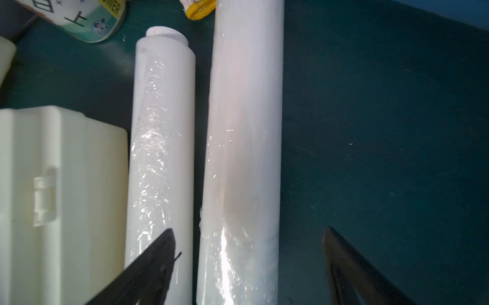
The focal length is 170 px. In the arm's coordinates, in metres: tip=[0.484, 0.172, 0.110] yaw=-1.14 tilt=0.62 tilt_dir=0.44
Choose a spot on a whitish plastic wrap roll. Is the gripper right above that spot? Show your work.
Whitish plastic wrap roll: at (238, 254)
Spot straight below the gripper: (246, 225)
Error right in the picture ≈ -0.006 m
Error up in the picture ≈ -0.019 m
Picture right, in the arm's axes = (cos(yaw), sin(yaw)) = (cos(-1.14), sin(-1.14)) = (0.418, -0.909)
Picture up, in the arm's axes = (-sin(yaw), cos(yaw)) = (0.909, 0.418)
Move = error right × picture right + error up × picture up = -0.006 × (0.418, -0.909) + (-0.019) × (0.909, 0.418) = (-0.020, -0.002) m
Goal = tip + move = (0.484, 0.172) + (-0.020, -0.002) = (0.464, 0.170) m
Length of the move = √((-0.020)² + (-0.002)²) = 0.02010 m
Lined up (within 0.02 m)? 0.02010 ≥ 0.02, so no
